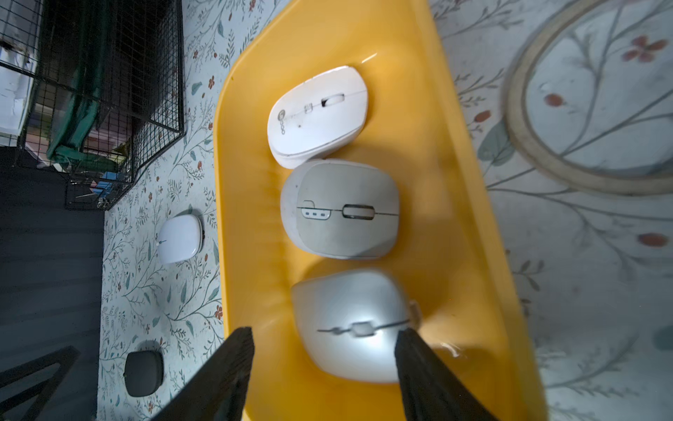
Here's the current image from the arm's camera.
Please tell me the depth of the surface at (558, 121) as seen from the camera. 12.1 centimeters
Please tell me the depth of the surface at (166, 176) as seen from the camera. 39.3 centimeters
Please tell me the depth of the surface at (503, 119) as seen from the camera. 13.5 centimeters
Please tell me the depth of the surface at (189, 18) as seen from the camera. 39.2 centimeters
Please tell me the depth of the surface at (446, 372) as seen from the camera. 6.8 centimeters
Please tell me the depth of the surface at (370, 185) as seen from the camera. 14.6 centimeters
